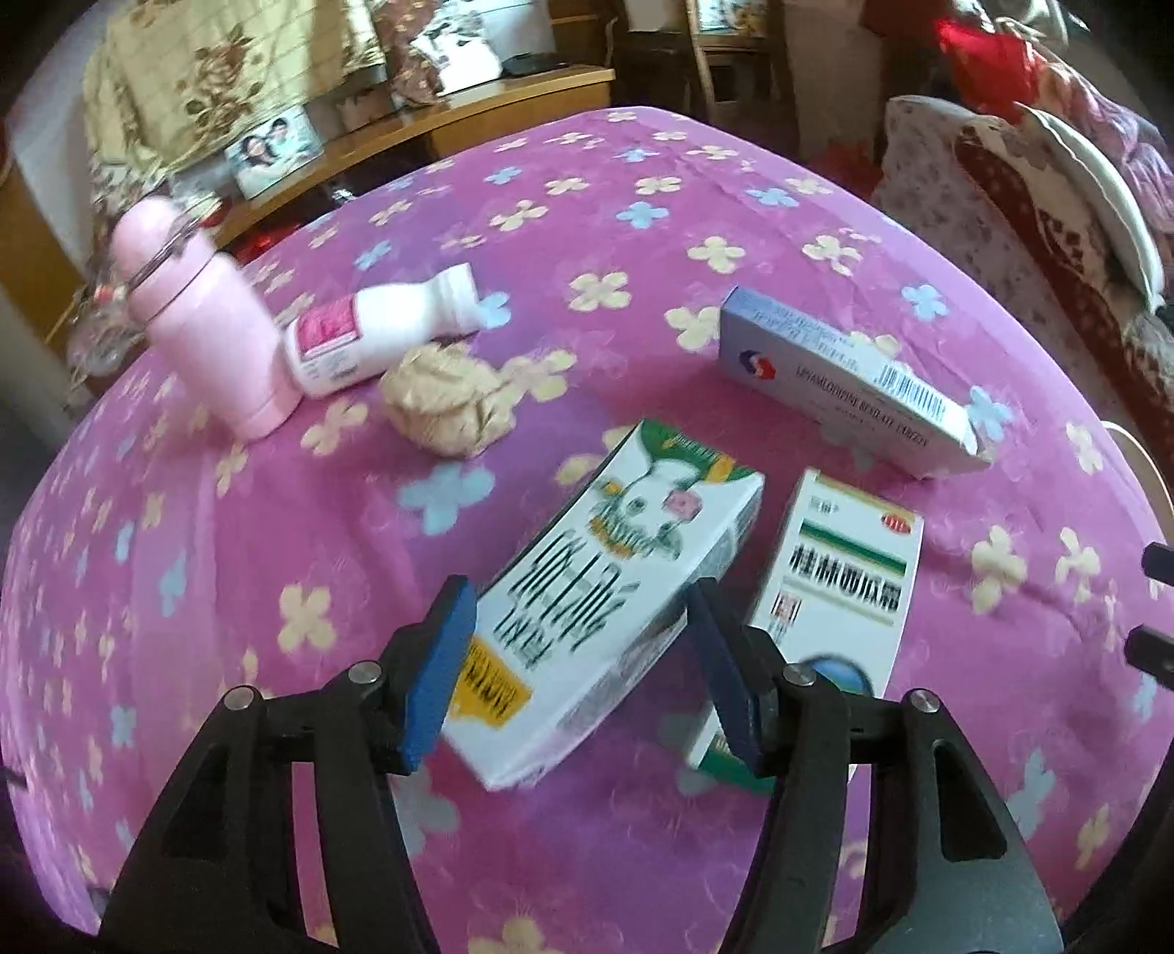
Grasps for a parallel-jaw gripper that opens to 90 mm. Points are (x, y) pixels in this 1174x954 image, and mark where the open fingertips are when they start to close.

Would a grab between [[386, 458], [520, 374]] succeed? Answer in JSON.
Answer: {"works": true}

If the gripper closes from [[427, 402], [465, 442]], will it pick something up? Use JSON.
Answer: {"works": false, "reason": "too_narrow"}

